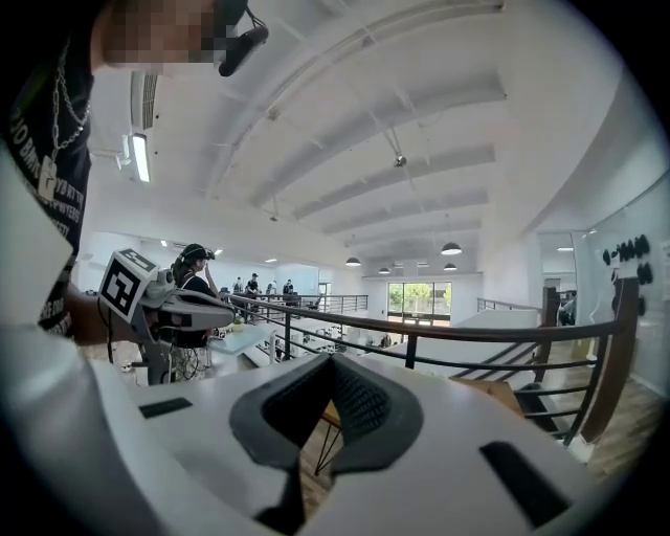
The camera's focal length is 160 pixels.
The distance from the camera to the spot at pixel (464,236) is 4.75 metres.
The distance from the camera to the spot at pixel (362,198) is 4.00 metres.
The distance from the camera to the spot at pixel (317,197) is 4.12 metres.
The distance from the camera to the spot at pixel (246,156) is 2.32 metres.
